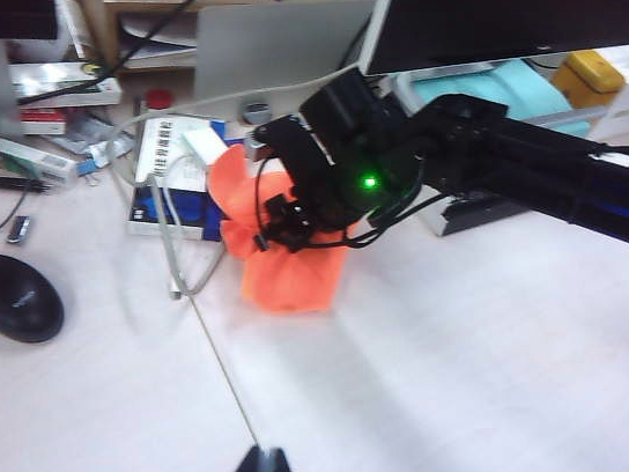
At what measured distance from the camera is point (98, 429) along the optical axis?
17.14 inches

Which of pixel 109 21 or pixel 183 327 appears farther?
pixel 109 21

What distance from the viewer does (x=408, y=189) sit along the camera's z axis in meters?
0.414

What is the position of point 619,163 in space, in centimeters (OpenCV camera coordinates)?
(19.8, -4.7, 34.2)

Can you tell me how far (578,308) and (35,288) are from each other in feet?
1.968

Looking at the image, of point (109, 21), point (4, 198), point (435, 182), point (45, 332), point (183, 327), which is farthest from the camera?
point (109, 21)

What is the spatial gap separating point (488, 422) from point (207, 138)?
0.447 m

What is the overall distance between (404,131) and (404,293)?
248 millimetres

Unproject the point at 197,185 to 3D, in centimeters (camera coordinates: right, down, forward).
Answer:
(-13.6, -5.8, 60.9)

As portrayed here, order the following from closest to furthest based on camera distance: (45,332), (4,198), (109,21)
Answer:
(45,332) < (4,198) < (109,21)

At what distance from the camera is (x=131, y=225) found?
22.00 inches

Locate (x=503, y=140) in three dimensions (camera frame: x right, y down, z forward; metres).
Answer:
(0.131, -0.066, 0.366)

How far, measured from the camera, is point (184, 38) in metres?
0.678

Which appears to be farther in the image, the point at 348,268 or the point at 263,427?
the point at 348,268

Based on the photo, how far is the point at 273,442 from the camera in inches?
18.05

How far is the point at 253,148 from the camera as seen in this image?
0.508 meters

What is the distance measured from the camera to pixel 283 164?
48.6 cm

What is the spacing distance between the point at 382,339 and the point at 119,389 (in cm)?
26.0

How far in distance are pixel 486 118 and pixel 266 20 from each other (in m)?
0.354

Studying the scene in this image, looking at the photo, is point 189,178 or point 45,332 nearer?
point 45,332

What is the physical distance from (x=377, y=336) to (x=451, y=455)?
5.25 inches

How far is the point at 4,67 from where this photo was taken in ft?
1.742

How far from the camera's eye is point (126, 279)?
1.753 ft
